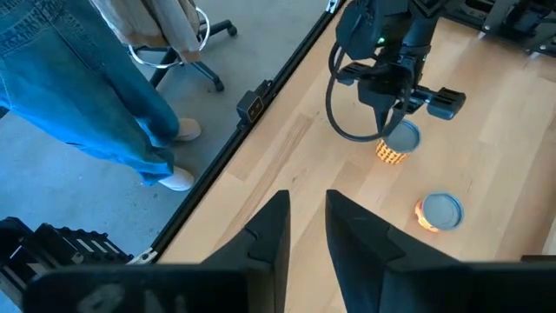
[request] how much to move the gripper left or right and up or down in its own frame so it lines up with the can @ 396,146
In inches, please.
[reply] right 7.6, down 3.9
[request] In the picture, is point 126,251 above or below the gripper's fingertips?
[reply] below
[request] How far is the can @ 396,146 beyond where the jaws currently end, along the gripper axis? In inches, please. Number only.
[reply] 14.0
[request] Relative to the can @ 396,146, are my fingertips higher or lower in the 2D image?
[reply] lower
